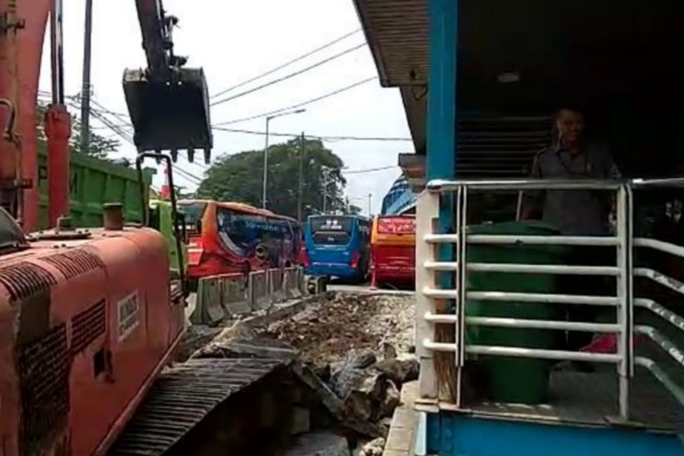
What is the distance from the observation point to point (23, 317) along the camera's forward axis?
3025 millimetres

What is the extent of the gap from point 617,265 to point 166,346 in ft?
11.5

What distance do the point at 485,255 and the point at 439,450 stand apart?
0.91m

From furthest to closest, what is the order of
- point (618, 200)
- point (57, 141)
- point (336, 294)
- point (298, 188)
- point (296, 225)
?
point (298, 188)
point (296, 225)
point (336, 294)
point (57, 141)
point (618, 200)

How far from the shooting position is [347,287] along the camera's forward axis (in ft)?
98.0

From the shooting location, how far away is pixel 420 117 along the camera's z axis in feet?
41.6

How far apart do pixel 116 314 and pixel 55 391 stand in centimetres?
110

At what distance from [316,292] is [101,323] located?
66.3ft

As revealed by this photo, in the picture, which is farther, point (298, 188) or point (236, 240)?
point (298, 188)

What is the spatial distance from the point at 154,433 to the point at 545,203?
8.72 feet

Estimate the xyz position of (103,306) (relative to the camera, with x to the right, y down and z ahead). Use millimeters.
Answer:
(-1177, 389, 4176)

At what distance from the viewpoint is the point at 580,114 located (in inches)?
196

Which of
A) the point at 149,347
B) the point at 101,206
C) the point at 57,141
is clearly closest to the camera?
the point at 149,347

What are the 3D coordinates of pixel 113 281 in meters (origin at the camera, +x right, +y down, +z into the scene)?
(-1.19, 0.28, 4.43)

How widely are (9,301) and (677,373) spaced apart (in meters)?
3.11

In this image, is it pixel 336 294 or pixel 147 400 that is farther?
pixel 336 294

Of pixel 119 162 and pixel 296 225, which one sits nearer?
pixel 119 162

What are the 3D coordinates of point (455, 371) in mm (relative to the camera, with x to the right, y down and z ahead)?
(513, 650, 3836)

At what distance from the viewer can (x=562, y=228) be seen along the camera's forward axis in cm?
476

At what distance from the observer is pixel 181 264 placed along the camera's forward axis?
21.3ft

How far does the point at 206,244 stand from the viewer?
23.0 m

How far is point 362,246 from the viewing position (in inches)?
1329

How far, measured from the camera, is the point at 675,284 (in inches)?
129
